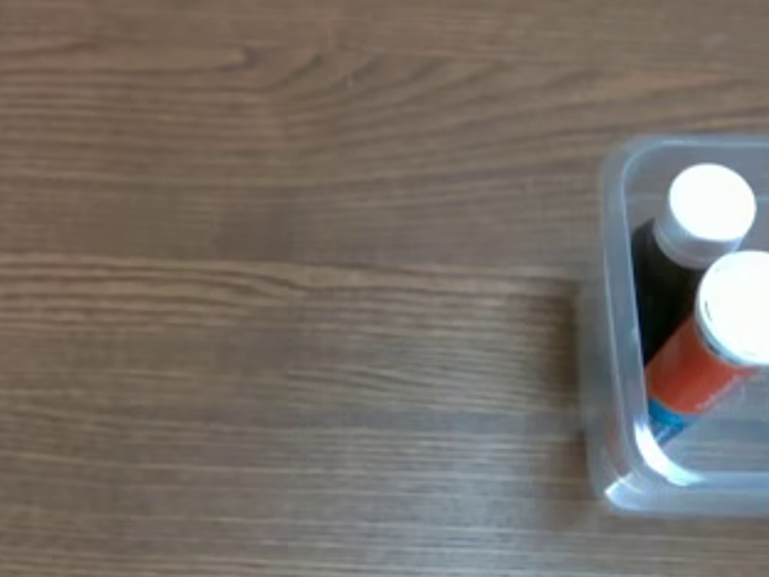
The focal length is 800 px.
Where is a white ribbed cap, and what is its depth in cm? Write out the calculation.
Pixel: (755, 309)
Endpoints: (756, 252), (756, 366)
Span in pixels = 366 - 252 = 114 px
True span: about 3.3 cm
Depth = focal length * true span / span in pixels = 800 * 3.3 / 114 = 23.2 cm
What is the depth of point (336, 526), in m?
0.333
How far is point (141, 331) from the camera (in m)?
0.355
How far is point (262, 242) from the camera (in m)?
0.373
